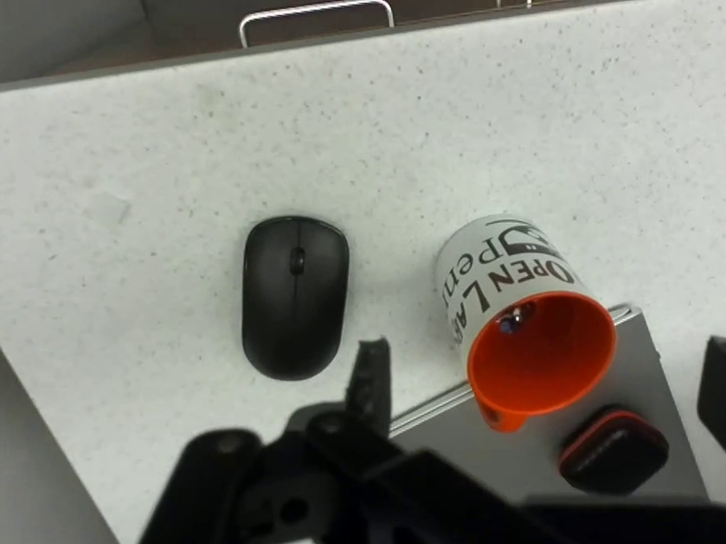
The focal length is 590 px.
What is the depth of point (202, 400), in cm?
41.0
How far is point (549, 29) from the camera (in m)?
0.324
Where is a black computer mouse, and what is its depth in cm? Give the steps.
Pixel: (296, 247)
Edges: (243, 296), (345, 300)
Size in pixels = sqrt((345 - 243)**2 + (300 - 296)**2) = 102 px
True size ~ 6.1 cm
Depth = focal length * true size / size in pixels = 590 * 6.1 / 102 = 35.3 cm
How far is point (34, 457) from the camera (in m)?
0.474
